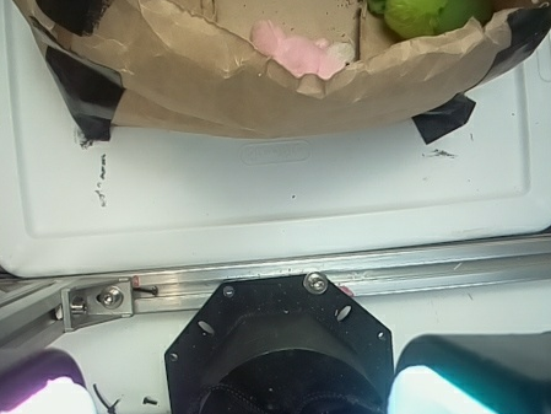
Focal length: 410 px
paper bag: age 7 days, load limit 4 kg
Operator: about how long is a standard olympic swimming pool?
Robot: an olympic swimming pool is 50 metres long.
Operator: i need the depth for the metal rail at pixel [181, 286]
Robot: 25.7 cm
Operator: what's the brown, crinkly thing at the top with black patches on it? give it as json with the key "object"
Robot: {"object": "paper bag"}
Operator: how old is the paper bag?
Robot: the paper bag is 7 days old.
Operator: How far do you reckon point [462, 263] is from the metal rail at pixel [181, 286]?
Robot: 18.7 cm
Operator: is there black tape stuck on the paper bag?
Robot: yes, there is
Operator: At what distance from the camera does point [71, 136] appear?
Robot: 26.1 cm
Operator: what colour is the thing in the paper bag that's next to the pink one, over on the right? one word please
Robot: green
